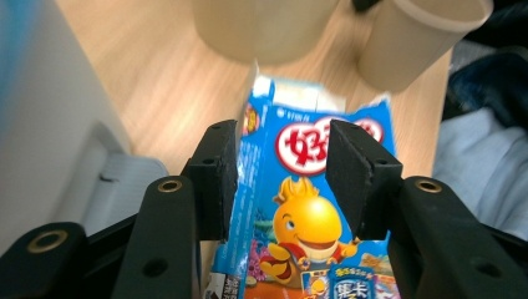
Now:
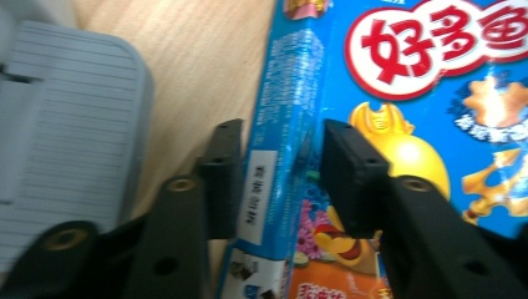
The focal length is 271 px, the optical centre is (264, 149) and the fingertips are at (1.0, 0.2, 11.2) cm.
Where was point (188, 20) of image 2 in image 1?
[189, 143]
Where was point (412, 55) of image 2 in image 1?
[315, 149]
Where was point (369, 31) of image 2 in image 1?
[289, 135]
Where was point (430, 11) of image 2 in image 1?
[323, 124]
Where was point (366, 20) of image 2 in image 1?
[287, 129]
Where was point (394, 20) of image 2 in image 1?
[304, 129]
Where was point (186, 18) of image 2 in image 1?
[188, 142]
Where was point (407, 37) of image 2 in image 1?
[312, 139]
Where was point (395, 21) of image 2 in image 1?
[304, 129]
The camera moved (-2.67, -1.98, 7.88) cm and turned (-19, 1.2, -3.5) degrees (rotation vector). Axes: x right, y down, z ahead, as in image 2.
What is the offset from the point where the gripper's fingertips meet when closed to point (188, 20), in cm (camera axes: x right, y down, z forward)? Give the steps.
Match in image 1: (189, 143)
Lens distortion: small, but the parallax is too slight for a reliable depth
Estimated depth ≈ 11.9 cm
Right of the camera = (x − centre x) × depth ÷ focal length = (188 − 264) × 11.9 ÷ 271 = -3.3 cm
Down from the camera = (y − centre y) × depth ÷ focal length = (20 − 149) × 11.9 ÷ 271 = -5.7 cm
Offset = (right, down, depth) − fingertips = (-3.3, -5.7, 11.9) − (1.0, 0.2, 11.2) = (-4.3, -5.9, 0.7) cm
Between the fingers? no
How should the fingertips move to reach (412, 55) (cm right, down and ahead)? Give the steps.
Match in image 1: (315, 149)
Lens distortion: small
Without the rotation = (315, 149) rotated by (19, -1.2, 3.5) degrees = (315, 59)
Disparity in x = 315 − 412 = -97 px
Pixels from centre = 315 − 264 = 51 px
Depth = (focal length × move right − pixels from centre × move ahead) ÷ disparity = (271 × (-2.67) − 51 × 7.88) ÷ (-97) = (-723.57 − 401.88) ÷ (-97) = -1125.45 ÷ (-97) = 11.6 cm
Right of the camera = (x − centre x) × depth ÷ focal length = (412 − 264) × 11.6 ÷ 271 = 6.3 cm
Down from the camera = (y − centre y) × depth ÷ focal length = (55 − 149) × 11.6 ÷ 271 = -4.0 cm
Offset = (right, down, depth) − fingertips = (6.3, -4.0, 11.6) − (1.0, 0.2, 11.2) = (5.3, -4.2, 0.4) cm
Between the fingers? no
